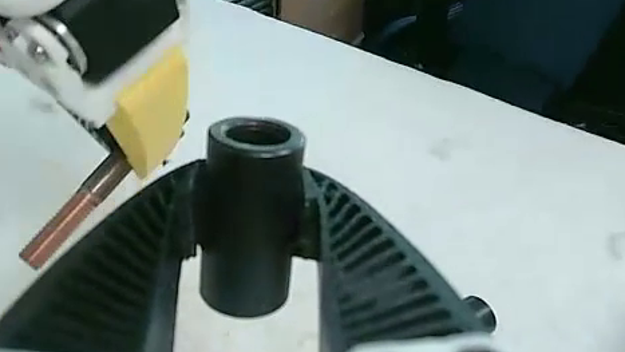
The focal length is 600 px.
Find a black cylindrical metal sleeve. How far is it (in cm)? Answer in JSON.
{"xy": [250, 198], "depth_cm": 11.8}
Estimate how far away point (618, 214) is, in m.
0.372
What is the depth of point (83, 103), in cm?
15.9
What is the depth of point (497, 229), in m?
0.351
